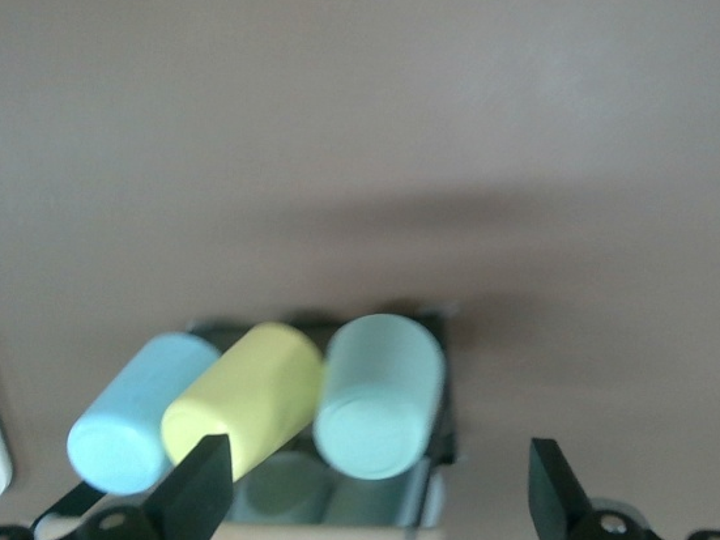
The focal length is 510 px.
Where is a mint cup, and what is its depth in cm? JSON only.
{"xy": [380, 395], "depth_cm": 27.5}
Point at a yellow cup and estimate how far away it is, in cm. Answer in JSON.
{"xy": [247, 400], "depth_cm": 29.7}
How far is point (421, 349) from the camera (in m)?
0.321
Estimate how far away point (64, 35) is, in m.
0.400
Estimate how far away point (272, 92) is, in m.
0.386
